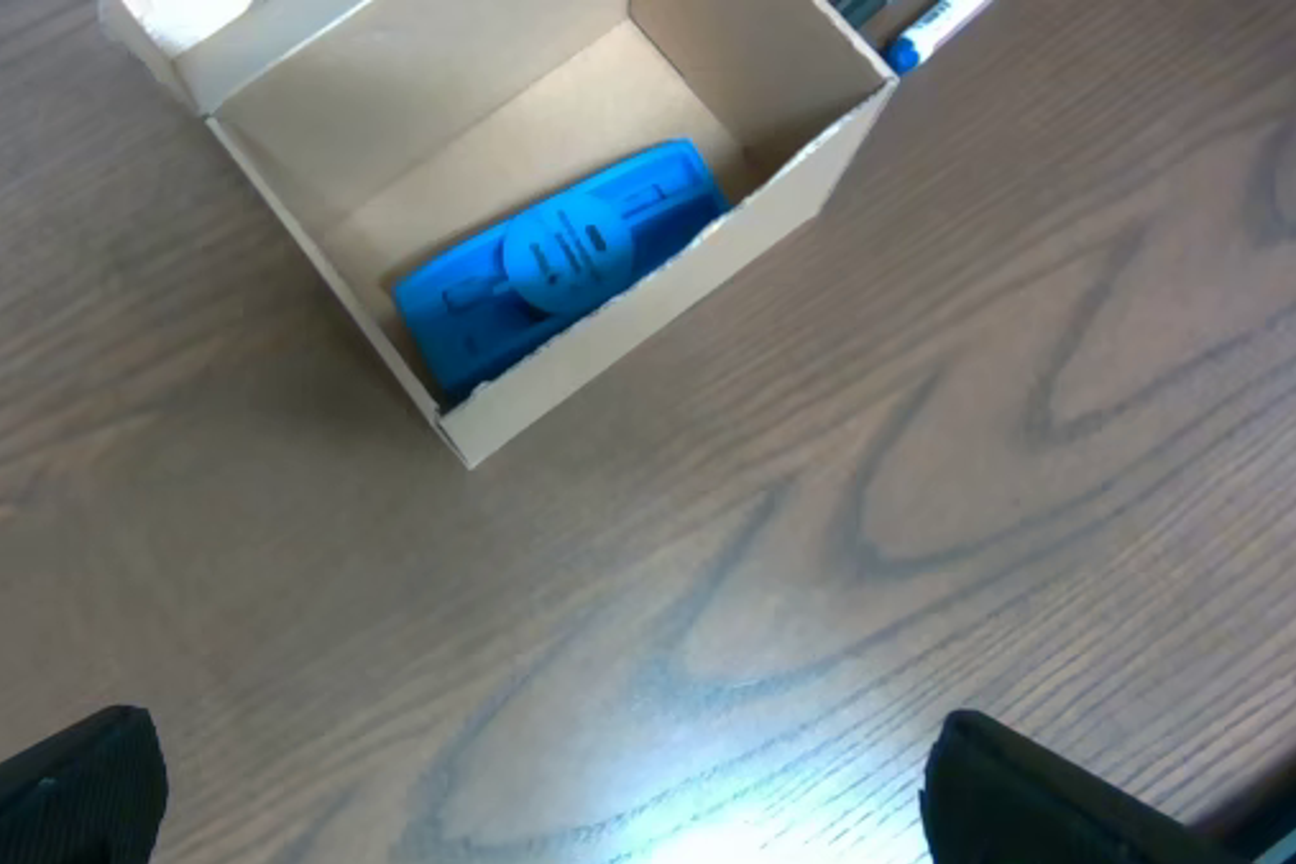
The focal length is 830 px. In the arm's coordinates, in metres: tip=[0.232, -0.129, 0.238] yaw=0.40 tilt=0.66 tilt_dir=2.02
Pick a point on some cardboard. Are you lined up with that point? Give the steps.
Cardboard: at (407, 113)
Going straight down, the gripper lands at: (553, 667)
Error right in the picture ~ -0.062 m
Error up in the picture ~ 0.227 m
Picture right, in the arm's axes = (cos(yaw), sin(yaw)) = (cos(0.40), sin(0.40)) = (0.921, 0.389)
Picture up, in the arm's axes = (-sin(yaw), cos(yaw)) = (-0.389, 0.921)
Move = error right * picture right + error up * picture up = -0.062 * (0.921, 0.389) + 0.227 * (-0.389, 0.921) = (-0.145, 0.185) m
New position = tip + move = (0.232, -0.129) + (-0.145, 0.185) = (0.087, 0.056) m
Distance to move = sqrt((-0.145)**2 + 0.185**2) = 0.235 m
Lined up (within 0.02 m)? 0.235 >= 0.02, so no
